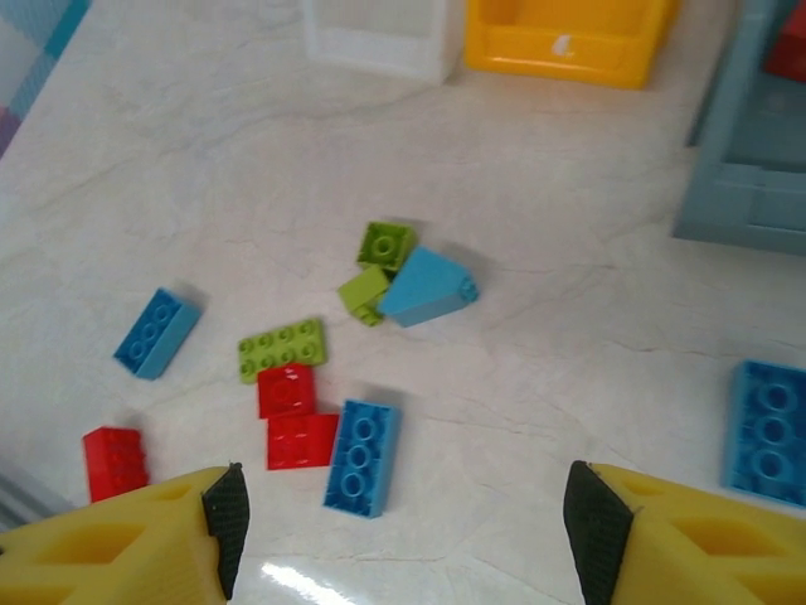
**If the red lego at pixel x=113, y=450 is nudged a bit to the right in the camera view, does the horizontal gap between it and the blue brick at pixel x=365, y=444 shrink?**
yes

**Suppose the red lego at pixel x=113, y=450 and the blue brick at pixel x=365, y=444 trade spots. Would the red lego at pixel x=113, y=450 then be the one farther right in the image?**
yes

